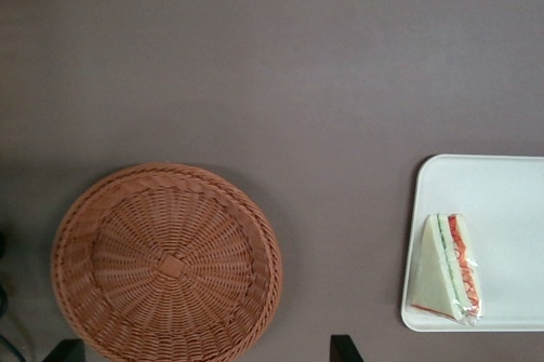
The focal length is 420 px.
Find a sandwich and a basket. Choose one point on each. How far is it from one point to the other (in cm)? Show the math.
Sandwich: at (443, 286), depth ≈ 53.1 cm
Basket: at (167, 256), depth ≈ 57.0 cm
Offset across the image ≈ 36.2 cm
Depth offset = 57.0 - 53.1 = 3.9 cm
Straight-line distance = sqrt(offset across the image^2 + depth offset^2) = sqrt(36.2^2 + 3.9^2) = 36.4 cm
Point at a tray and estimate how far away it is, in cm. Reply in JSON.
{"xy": [534, 211], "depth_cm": 59.3}
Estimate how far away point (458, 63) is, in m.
0.541
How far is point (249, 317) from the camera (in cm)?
57.3
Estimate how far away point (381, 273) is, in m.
0.609
